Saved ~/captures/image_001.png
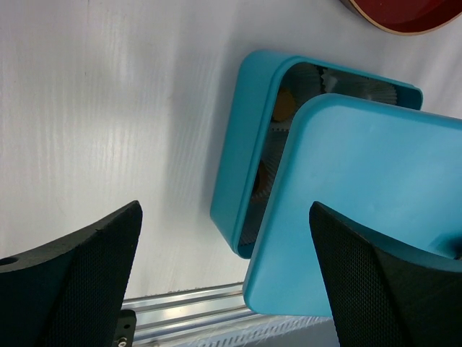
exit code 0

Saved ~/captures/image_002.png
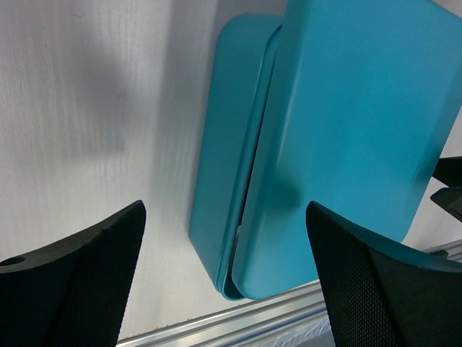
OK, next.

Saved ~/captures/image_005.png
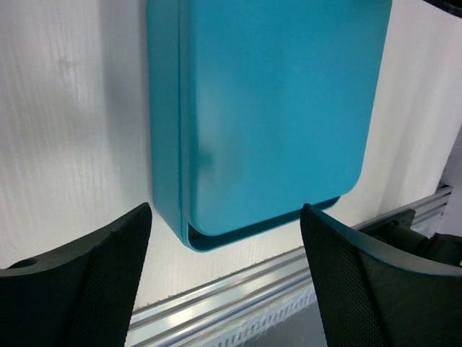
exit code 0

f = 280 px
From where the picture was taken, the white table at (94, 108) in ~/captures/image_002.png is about 15.8 centimetres away.
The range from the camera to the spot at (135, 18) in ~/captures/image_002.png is 14.7 centimetres.
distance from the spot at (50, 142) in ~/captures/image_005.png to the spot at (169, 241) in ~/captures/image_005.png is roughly 13.1 centimetres
